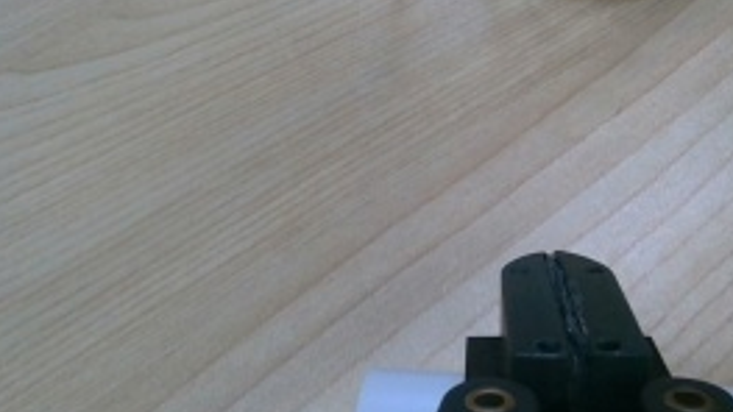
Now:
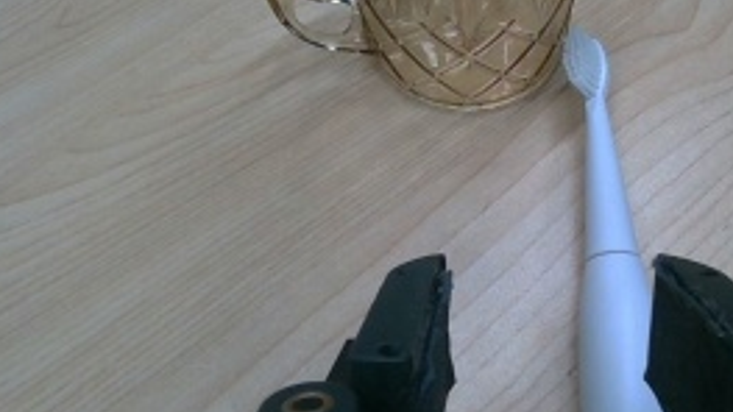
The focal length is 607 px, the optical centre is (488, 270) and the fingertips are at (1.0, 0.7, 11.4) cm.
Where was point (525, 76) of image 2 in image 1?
out of view
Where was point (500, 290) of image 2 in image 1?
[639, 210]
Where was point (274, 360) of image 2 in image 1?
[347, 275]
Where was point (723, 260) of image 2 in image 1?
out of view
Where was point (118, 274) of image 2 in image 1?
[161, 158]
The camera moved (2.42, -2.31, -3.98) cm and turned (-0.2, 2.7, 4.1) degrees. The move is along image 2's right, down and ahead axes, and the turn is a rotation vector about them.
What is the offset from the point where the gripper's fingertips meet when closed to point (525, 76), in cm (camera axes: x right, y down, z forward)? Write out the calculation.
Match in image 1: out of view, so can't triangulate
Depth: about 20.0 cm
Right of the camera = (x - centre x) * depth / focal length = (525 - 488) * 20.0 / 607 = 1.2 cm
Down from the camera = (y - centre y) * depth / focal length = (76 - 270) * 20.0 / 607 = -6.4 cm
Offset = (right, down, depth) - fingertips = (1.2, -6.4, 20.0) - (1.0, 0.7, 11.4) = (0.2, -7.1, 8.6) cm
Between the fingers? no
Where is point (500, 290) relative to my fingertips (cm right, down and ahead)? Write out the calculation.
Match in image 1: (639, 210)
Lens distortion: small
With the camera's turn undone = (639, 210) rotated by (0.2, -2.7, -4.1) degrees = (604, 199)
Shift in x = 604 - 500 = 104 px
Pixels from centre = 604 - 488 = 116 px
Depth = (focal length * move right - pixels from centre * move ahead) / shift = (607 * 2.42 - 116 * (-3.98)) / 104 = (1468.94 - (-461.68)) / 104 = 1930.62 / 104 = 18.6 cm
Right of the camera = (x - centre x) * depth / focal length = (500 - 488) * 18.6 / 607 = 0.4 cm
Down from the camera = (y - centre y) * depth / focal length = (290 - 270) * 18.6 / 607 = 0.6 cm
Offset = (right, down, depth) - fingertips = (0.4, 0.6, 18.6) - (1.0, 0.7, 11.4) = (-0.6, -0.1, 7.2) cm
Between the fingers? no
